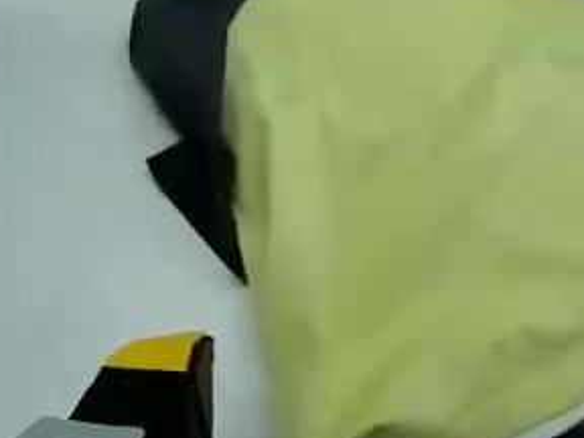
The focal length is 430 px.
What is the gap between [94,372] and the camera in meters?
0.177

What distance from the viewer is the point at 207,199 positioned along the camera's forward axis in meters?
0.211

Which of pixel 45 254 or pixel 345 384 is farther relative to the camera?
pixel 45 254

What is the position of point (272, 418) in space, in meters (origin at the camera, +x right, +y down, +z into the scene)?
(-0.012, 0.084, 0.169)

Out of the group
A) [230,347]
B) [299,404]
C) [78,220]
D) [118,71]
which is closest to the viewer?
[299,404]

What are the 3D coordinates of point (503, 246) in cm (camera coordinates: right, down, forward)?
(10.3, 1.6, 19.4)

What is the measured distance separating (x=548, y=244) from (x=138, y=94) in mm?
248

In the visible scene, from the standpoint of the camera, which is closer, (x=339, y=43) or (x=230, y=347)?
(x=230, y=347)

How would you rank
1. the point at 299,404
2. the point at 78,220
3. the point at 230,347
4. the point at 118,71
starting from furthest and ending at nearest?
the point at 118,71 → the point at 78,220 → the point at 230,347 → the point at 299,404

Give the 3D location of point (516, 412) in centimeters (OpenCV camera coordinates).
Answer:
(9.1, 9.0, 15.8)

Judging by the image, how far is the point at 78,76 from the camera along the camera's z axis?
0.831 ft

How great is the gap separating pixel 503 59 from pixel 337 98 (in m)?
0.124

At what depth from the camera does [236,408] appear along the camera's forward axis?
0.171 meters

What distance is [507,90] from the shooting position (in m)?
0.238

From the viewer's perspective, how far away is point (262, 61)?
0.244m

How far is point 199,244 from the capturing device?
204mm

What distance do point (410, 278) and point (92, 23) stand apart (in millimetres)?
281

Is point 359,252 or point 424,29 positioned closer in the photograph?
point 359,252

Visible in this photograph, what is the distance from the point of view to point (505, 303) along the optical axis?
7.09 inches

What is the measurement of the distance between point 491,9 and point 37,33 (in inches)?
14.27

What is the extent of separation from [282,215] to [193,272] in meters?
0.052

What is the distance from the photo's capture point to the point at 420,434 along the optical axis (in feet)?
0.493

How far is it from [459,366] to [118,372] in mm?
134
